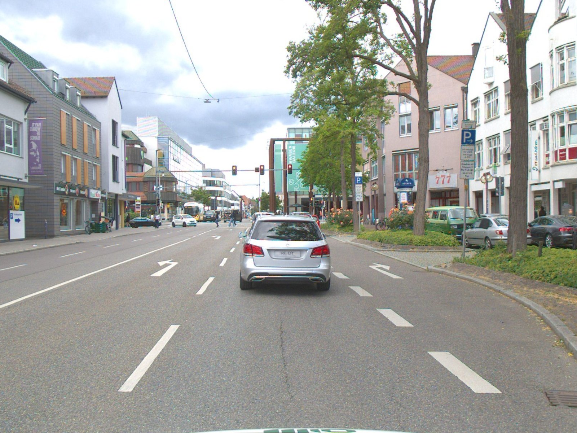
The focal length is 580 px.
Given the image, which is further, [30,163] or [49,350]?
[30,163]

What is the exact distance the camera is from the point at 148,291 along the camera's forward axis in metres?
11.3

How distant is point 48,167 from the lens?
3792cm

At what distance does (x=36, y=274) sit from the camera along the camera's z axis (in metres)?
14.8

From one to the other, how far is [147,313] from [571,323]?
6.07 meters

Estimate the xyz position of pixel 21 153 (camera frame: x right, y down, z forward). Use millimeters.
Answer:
(-15541, -3494, 33563)

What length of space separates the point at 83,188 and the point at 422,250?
29260 mm

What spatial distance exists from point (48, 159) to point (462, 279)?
31522mm

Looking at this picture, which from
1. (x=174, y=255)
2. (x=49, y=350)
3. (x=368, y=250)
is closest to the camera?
(x=49, y=350)

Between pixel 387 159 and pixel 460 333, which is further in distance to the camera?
pixel 387 159

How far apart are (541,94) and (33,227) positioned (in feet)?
110

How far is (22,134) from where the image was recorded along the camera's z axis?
110 ft

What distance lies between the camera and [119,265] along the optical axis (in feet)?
55.4

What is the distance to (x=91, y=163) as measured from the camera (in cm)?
4652

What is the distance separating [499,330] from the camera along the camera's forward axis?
7739mm

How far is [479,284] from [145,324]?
7.70 meters

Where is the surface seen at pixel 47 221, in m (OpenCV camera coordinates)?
(-15.72, 0.27, 37.68)

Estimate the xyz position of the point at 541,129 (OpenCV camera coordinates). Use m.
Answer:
(15.85, -5.20, 36.78)

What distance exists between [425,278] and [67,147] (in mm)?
32890

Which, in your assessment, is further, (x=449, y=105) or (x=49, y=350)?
(x=449, y=105)

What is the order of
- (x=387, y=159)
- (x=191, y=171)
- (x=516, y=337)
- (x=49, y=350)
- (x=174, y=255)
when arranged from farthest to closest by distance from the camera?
(x=191, y=171)
(x=387, y=159)
(x=174, y=255)
(x=516, y=337)
(x=49, y=350)

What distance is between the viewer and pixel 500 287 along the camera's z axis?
11.8 metres

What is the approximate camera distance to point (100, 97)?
51938 mm
